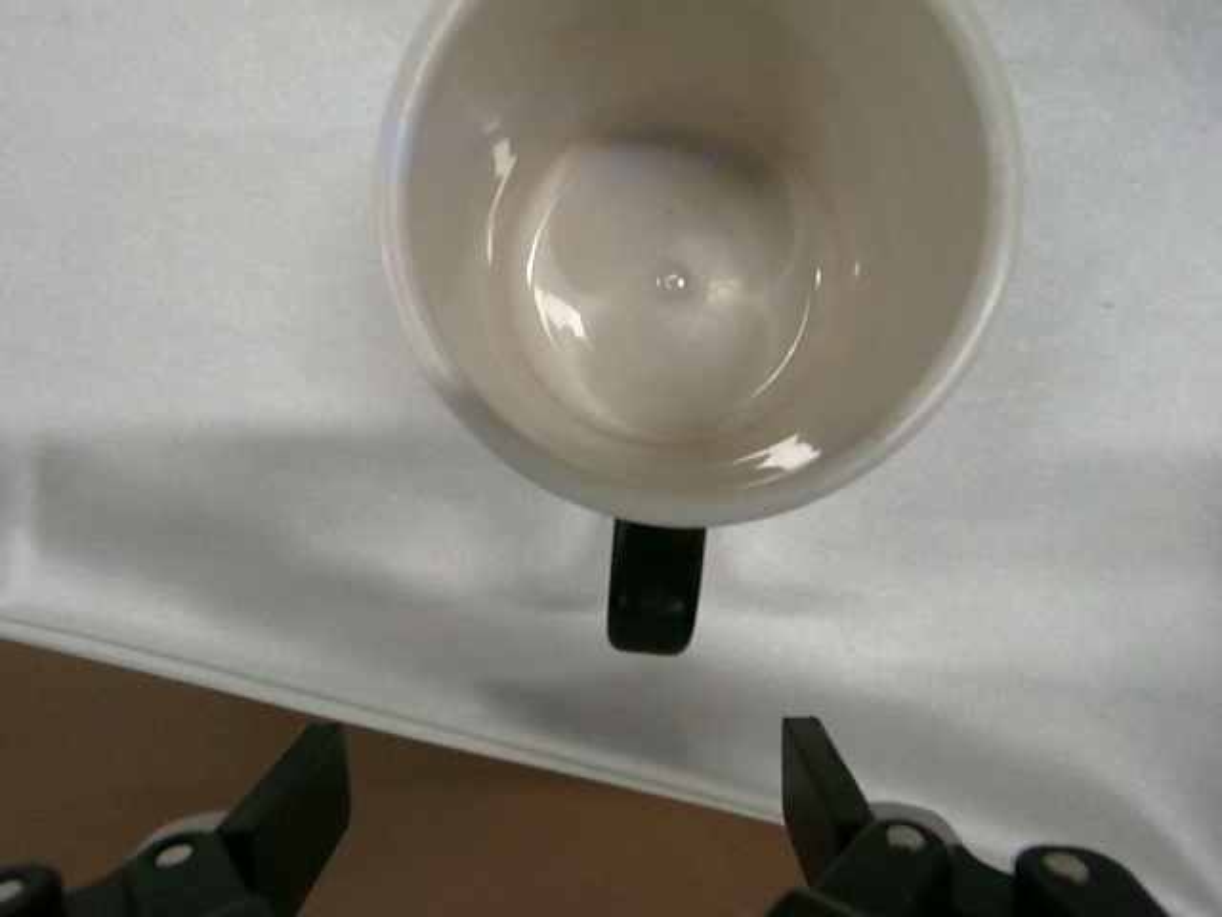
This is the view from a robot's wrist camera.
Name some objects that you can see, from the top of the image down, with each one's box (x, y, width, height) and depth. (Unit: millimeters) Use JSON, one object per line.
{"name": "white cloth", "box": [0, 0, 1222, 917], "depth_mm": 195}
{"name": "white mug", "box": [378, 0, 644, 651], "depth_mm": 189}

